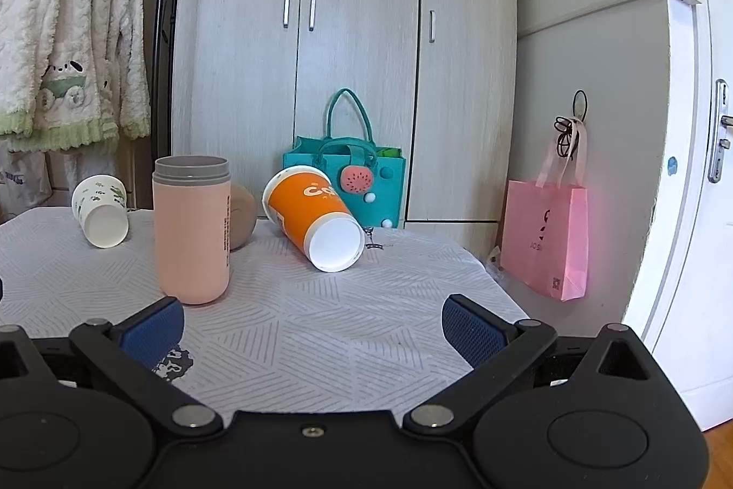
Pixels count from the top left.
To stack the orange cup seen at (x=315, y=218) on top of the pink cup seen at (x=192, y=229), which way across the picture must the orange cup seen at (x=315, y=218) be moved, left or right?
(A) right
(B) left
Answer: B
Suppose the left side of the image were blacked out. Would the tan cup seen at (x=242, y=223) be hidden?
(A) yes
(B) no
Answer: A
Moving the center of a region of interest from the white printed cup seen at (x=100, y=212) over to the orange cup seen at (x=315, y=218), is the horizontal move to the right or left?
(A) left
(B) right
Answer: B
